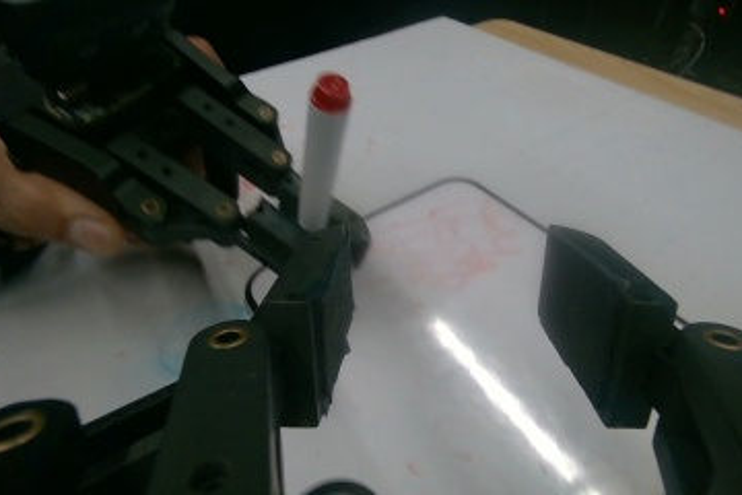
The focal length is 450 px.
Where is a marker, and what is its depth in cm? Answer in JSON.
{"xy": [330, 95], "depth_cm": 12.6}
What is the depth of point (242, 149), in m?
0.168
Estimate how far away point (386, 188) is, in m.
0.307
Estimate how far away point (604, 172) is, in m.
0.310
